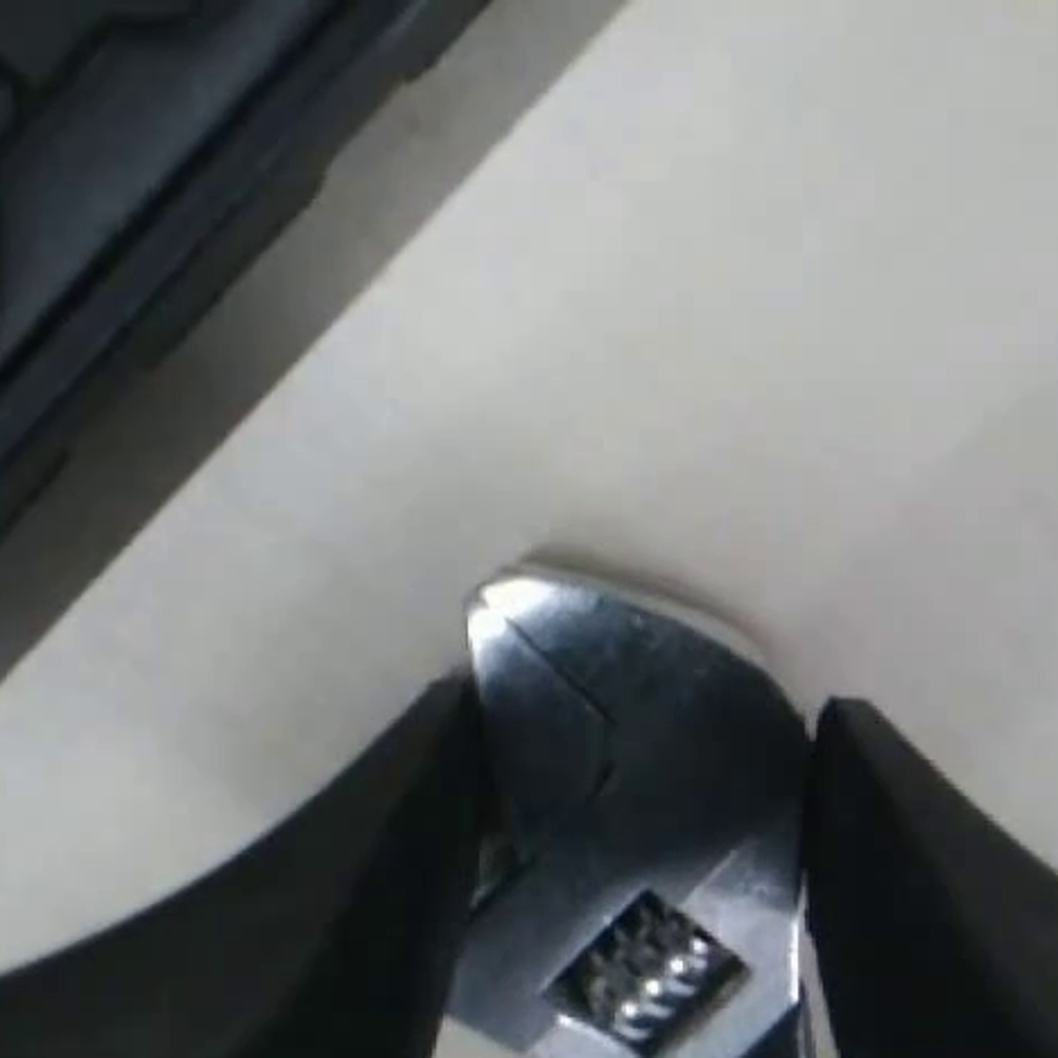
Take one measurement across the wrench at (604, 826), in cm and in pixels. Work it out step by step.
Real size ≈ 3.2 cm
Opposite edges: (488, 820), (800, 837)
Size in the image = √((800 − 488)² + (837 − 820)²) = 312 px
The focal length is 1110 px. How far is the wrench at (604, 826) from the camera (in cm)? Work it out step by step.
Depth = focal length × real size / size in the image = 1110 × 3.2 / 312 = 11.4 cm
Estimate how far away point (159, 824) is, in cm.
11.7
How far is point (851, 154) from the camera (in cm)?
11.0
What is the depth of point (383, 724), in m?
0.117
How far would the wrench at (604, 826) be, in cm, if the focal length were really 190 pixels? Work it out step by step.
Depth = focal length × real size / size in the image = 190 × 3.2 / 312 = 1.9 cm
